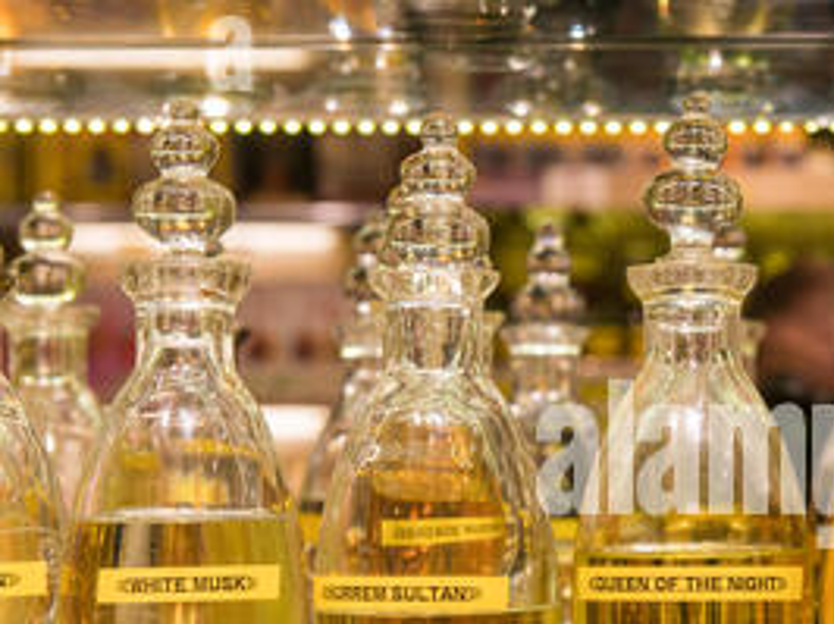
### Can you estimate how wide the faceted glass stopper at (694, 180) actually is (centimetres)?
2.8 centimeters

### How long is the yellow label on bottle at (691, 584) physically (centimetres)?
7.1 centimeters

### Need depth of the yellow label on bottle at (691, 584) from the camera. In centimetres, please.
89.9 centimeters

